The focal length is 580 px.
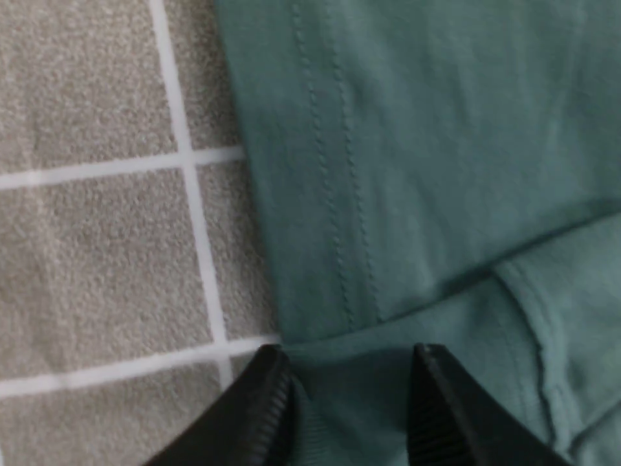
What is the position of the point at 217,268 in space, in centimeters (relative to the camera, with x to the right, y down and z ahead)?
(-1.9, 0.7, 11.9)

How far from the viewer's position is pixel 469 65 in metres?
0.120

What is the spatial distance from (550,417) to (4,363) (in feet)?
0.359

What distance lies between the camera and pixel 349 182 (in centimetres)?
11.8

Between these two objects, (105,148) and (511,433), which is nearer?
(511,433)

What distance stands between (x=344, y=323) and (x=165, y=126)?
5.3 centimetres

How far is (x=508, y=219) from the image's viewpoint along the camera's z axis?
0.401 ft

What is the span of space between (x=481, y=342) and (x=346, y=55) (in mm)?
64

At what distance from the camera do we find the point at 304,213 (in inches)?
4.63

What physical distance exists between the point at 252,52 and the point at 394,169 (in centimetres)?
3.6

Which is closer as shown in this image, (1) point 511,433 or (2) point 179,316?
(1) point 511,433

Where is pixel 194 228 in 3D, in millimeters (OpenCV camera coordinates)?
(-23, -1, 118)

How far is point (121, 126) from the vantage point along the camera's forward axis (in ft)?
0.377

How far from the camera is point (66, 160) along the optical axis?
0.115 m

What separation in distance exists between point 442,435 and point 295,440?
1.40 inches

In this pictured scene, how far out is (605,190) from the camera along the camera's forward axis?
124 mm

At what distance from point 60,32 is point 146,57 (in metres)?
0.016

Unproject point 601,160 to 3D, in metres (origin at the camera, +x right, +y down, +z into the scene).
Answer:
(0.063, -0.016, 0.124)

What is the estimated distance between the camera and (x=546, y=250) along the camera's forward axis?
0.392 feet

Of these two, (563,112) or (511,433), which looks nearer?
(511,433)

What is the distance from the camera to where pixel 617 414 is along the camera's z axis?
12.0 cm
